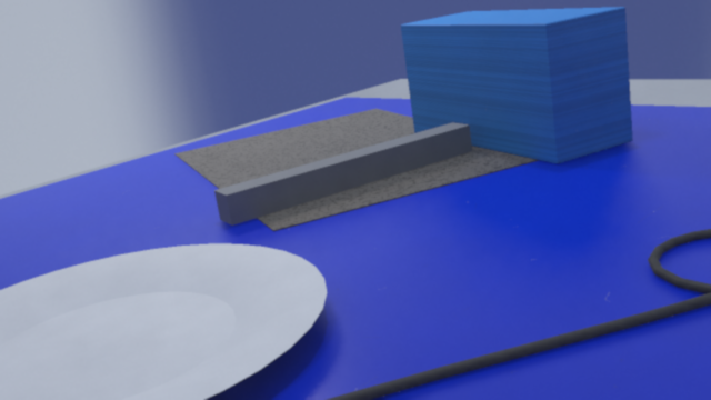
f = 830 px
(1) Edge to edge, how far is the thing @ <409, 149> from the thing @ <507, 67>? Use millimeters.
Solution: 11 mm
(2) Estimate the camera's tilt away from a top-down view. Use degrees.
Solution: 74 deg
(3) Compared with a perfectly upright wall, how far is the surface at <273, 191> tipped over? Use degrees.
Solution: 0 deg
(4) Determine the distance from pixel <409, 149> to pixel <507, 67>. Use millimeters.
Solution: 104 mm
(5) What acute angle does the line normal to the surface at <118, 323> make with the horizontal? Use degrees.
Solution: 90 deg
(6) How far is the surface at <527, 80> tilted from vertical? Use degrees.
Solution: 0 deg
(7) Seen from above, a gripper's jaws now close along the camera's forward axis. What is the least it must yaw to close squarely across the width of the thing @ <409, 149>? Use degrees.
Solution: 32 deg
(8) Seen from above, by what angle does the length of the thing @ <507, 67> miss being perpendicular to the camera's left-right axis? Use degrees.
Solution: 25 deg
